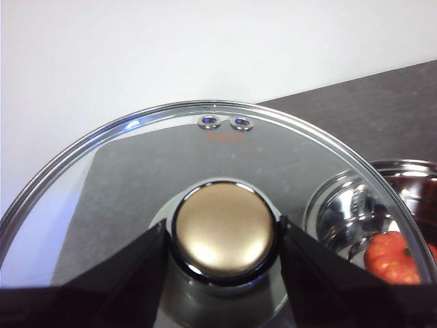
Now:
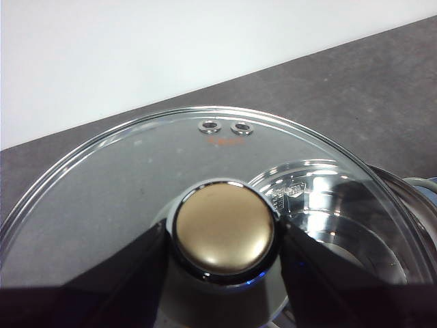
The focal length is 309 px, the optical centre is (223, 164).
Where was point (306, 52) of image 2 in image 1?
[395, 65]
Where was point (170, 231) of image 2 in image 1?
on the gripper
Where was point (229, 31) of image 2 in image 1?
[318, 43]
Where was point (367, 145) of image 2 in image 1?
out of view
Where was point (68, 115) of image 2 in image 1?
hidden
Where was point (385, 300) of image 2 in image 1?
on the gripper
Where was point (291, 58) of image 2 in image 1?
[379, 71]
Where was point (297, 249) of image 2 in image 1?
on the gripper
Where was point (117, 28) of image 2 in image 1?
[217, 38]
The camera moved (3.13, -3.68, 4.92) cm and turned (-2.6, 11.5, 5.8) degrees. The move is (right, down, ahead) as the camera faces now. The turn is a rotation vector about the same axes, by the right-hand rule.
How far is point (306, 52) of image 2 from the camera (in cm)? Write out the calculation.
Same point in image 1: (395, 65)
Lens distortion: small
Corrected for the turn = (395, 65) rotated by (2.6, -11.5, -5.8) degrees = (313, 45)
Parallax in x = 313 - 306 = 7 px, too small to triangulate
Depth by eye ≈ 85.8 cm
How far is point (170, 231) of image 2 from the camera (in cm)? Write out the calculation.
Same point in image 1: it moves with the camera, so can't triangulate
Depth by eye ≈ 11.7 cm
